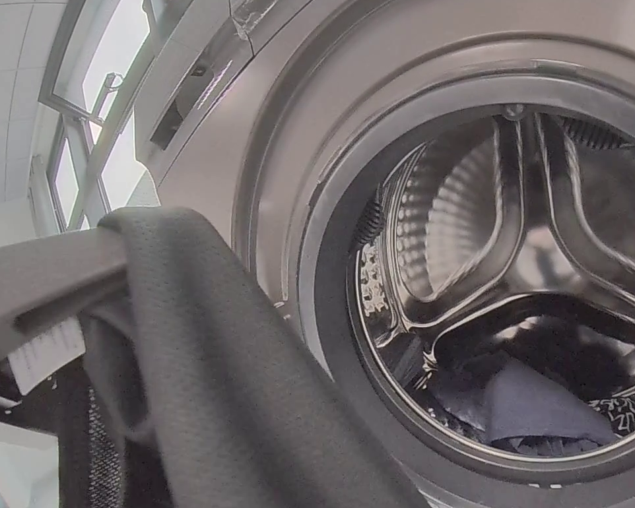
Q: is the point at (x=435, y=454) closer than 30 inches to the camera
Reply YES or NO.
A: YES
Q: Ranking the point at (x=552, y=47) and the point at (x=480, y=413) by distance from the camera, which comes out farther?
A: point at (x=480, y=413)
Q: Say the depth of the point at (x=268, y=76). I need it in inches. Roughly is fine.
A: 10
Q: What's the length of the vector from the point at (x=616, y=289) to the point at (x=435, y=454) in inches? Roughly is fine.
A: 12
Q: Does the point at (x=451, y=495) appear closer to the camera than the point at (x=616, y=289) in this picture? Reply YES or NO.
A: YES
